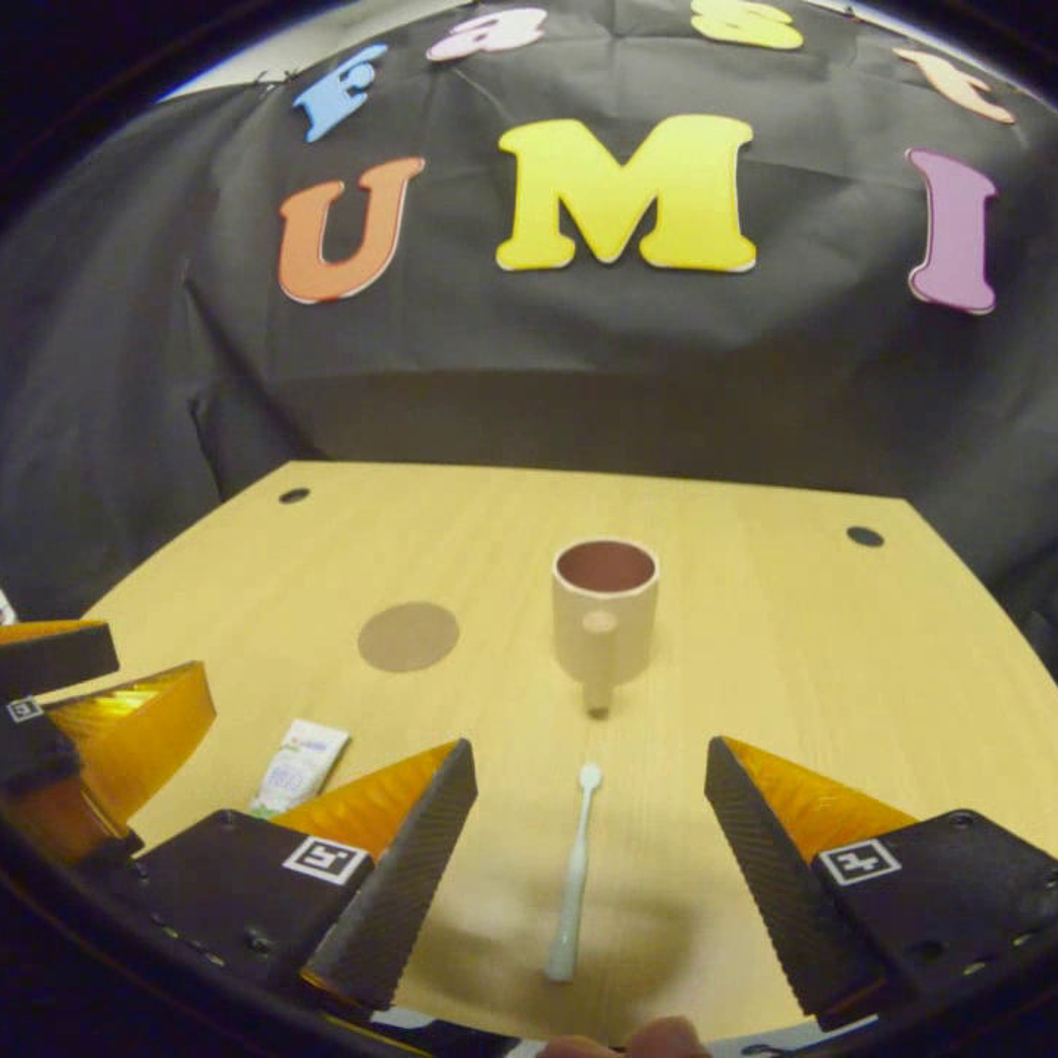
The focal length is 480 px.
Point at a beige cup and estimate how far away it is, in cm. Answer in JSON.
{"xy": [606, 570], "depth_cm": 36.8}
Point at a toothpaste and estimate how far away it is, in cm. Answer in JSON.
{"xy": [312, 744], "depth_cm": 28.4}
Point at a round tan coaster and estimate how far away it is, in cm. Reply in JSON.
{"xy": [410, 634], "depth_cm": 41.6}
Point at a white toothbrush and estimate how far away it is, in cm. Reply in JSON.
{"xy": [573, 898], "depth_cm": 21.1}
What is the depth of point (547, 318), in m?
0.547
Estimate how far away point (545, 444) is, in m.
0.671
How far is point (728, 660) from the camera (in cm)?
38.3
